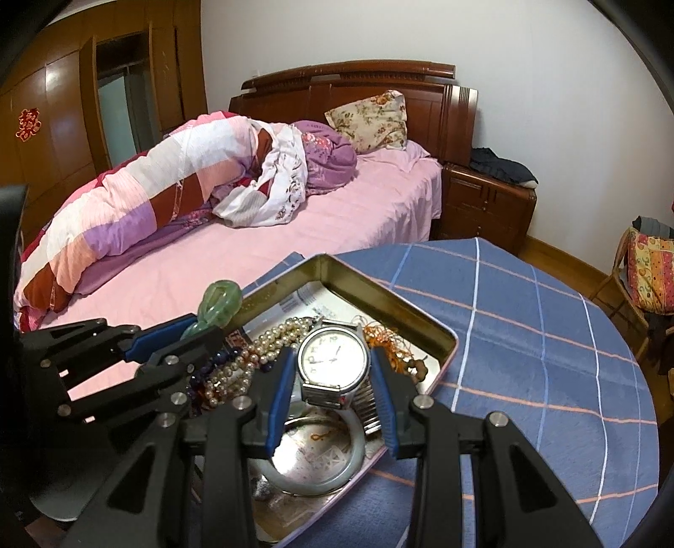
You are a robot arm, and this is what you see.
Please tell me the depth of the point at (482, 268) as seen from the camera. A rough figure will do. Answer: 0.28 metres, roughly.
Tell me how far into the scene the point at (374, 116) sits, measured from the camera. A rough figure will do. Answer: The depth is 1.15 metres.
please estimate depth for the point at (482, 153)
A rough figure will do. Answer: I'd say 1.19 metres.
